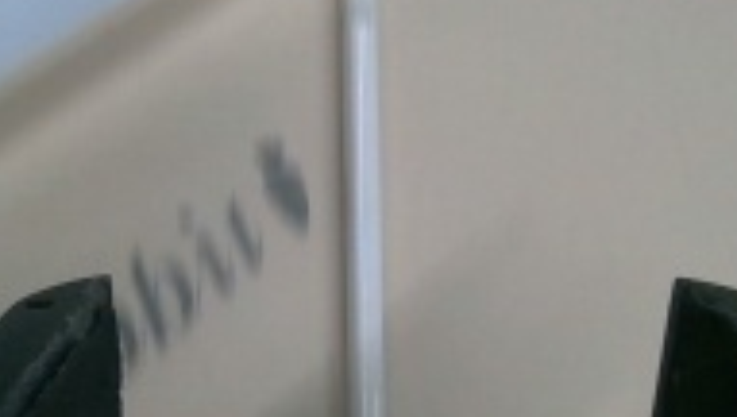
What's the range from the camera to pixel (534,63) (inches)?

Depth: 8.1 inches.

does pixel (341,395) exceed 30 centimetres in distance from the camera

no

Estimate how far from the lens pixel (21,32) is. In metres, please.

That's 0.183 metres.

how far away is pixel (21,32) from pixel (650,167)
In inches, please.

5.7 inches or so.

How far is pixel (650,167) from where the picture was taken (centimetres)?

Roughly 20.0 centimetres.

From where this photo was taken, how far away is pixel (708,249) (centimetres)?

It's about 19.3 centimetres away.

